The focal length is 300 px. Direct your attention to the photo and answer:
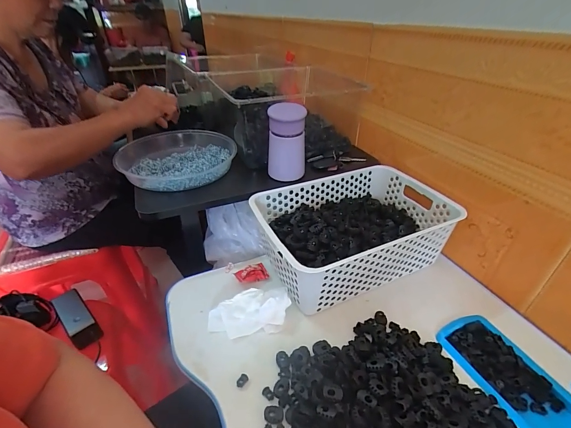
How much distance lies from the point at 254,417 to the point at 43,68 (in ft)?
3.415

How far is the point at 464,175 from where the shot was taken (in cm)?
49.4

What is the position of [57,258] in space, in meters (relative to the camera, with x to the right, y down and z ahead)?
(-0.632, 0.124, 0.829)

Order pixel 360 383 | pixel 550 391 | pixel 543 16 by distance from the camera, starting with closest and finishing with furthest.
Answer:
pixel 360 383 → pixel 550 391 → pixel 543 16

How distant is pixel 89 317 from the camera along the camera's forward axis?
61.7cm

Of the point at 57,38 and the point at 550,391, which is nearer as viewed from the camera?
the point at 550,391

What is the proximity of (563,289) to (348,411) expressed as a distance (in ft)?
1.102

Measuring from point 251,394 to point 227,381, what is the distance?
3.5 cm

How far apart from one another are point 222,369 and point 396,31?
0.663 meters

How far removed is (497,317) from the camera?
0.446 meters

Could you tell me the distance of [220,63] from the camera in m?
1.497

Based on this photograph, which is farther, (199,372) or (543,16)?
(543,16)

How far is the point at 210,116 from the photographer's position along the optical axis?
2.926ft

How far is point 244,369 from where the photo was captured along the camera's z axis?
1.270 ft

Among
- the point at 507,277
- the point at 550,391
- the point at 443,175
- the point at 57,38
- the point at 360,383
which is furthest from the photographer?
the point at 57,38

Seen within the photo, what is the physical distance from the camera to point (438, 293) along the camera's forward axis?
1.603ft

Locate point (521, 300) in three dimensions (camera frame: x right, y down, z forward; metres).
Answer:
(0.356, 0.130, 0.450)

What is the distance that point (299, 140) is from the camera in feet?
1.901

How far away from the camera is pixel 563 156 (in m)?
0.363

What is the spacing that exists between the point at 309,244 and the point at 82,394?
312 mm

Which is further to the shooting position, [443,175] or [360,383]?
[443,175]

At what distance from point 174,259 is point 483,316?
0.867 metres

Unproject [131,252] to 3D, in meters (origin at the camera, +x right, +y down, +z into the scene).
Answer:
(-0.657, 0.166, 1.273)
